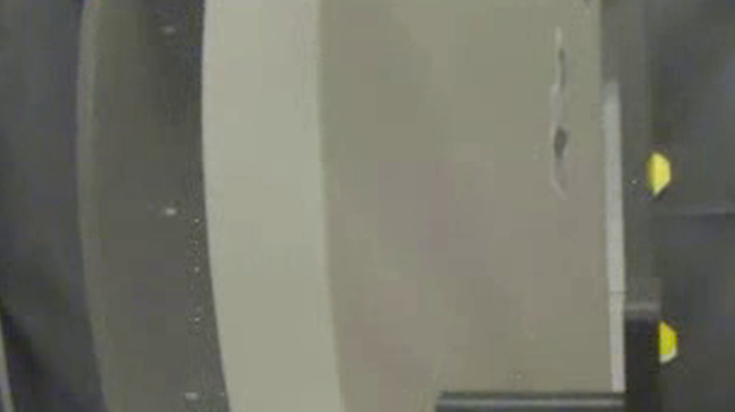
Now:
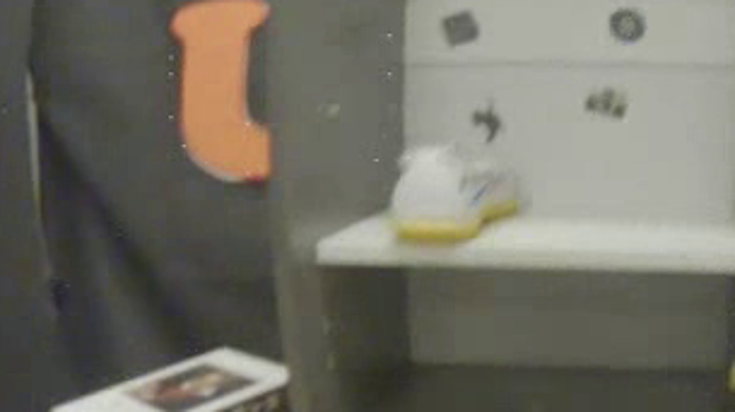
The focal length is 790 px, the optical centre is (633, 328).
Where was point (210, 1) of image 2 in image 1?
hidden
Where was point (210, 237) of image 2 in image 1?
out of view
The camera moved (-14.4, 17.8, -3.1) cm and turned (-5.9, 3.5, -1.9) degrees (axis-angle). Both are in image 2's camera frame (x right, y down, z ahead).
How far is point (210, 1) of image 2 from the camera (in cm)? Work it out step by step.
Same point in image 1: hidden, so can't triangulate
Depth by eye: about 90.5 cm
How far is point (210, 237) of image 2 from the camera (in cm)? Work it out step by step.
Same point in image 1: out of view, so can't triangulate
Depth by eye: about 98.7 cm
